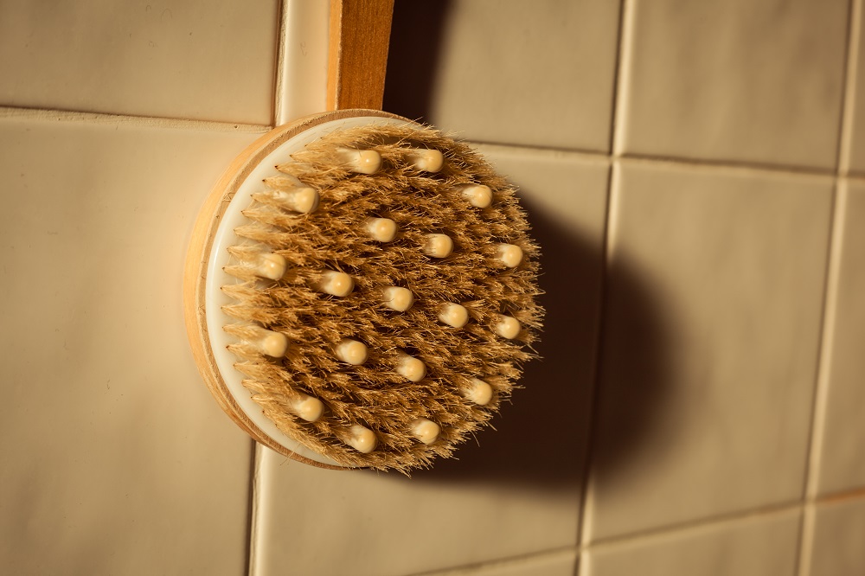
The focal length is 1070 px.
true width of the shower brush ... 3.4 inches
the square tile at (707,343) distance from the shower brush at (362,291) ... 5.7 inches
